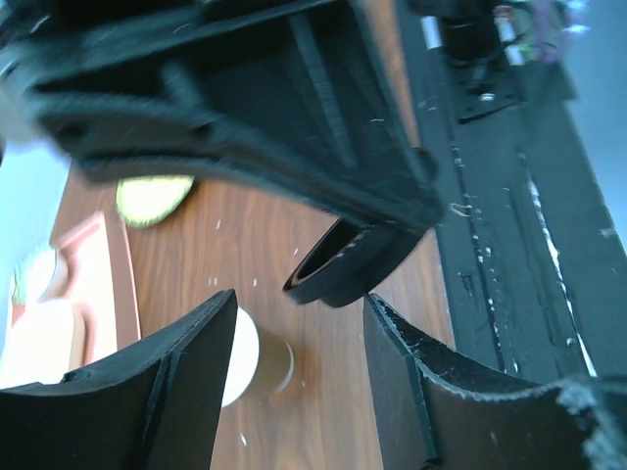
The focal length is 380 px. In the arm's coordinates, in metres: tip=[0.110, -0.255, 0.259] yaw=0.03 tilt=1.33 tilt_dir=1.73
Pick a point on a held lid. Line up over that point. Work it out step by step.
Held lid: at (348, 269)
Going straight down, the gripper lands at: (298, 301)
Error right in the image ≈ 0.023 m
Error up in the image ≈ 0.006 m
Image right, in the arm's axes = (cos(yaw), sin(yaw)) = (cos(0.03), sin(0.03)) = (1.000, 0.030)
Image up, in the arm's axes = (-sin(yaw), cos(yaw)) = (-0.030, 1.000)
Move = error right · image right + error up · image up = 0.023 · (1.000, 0.030) + 0.006 · (-0.030, 1.000) = (0.023, 0.007) m
New position = tip + move = (0.110, -0.255) + (0.023, 0.007) = (0.133, -0.248) m
Distance to move = √(0.023² + 0.007²) = 0.024 m
Already lined up (within 0.02 m)? 0.024 ≥ 0.02, so no
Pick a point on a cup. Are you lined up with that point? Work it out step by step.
Cup: at (250, 358)
Going straight down, the gripper lands at: (298, 301)
Error right in the image ≈ -0.137 m
Error up in the image ≈ 0.007 m (as if seen from straight overhead; perspective puts the point's pixel below the landing spot)
Image right, in the arm's axes = (cos(yaw), sin(yaw)) = (cos(0.03), sin(0.03)) = (1.000, 0.030)
Image up, in the arm's axes = (-sin(yaw), cos(yaw)) = (-0.030, 1.000)
Move = error right · image right + error up · image up = -0.137 · (1.000, 0.030) + 0.007 · (-0.030, 1.000) = (-0.137, 0.003) m
New position = tip + move = (0.110, -0.255) + (-0.137, 0.003) = (-0.027, -0.252) m
Distance to move = √((-0.137)² + 0.003²) = 0.137 m
Lined up (within 0.02 m)? 0.137 ≥ 0.02, so no
